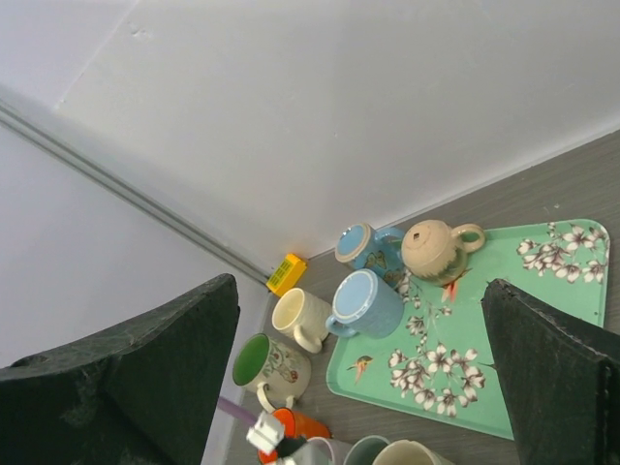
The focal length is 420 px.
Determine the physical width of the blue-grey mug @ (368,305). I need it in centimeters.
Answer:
My estimate is 12.0 centimeters.
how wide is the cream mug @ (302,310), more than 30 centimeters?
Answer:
No
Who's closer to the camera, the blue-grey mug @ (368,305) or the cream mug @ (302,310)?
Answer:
The nearer one is the blue-grey mug.
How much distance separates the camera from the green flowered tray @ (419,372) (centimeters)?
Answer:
Around 64.0 centimeters.
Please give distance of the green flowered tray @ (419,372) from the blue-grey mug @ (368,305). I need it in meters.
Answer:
I'd say 0.129 meters.
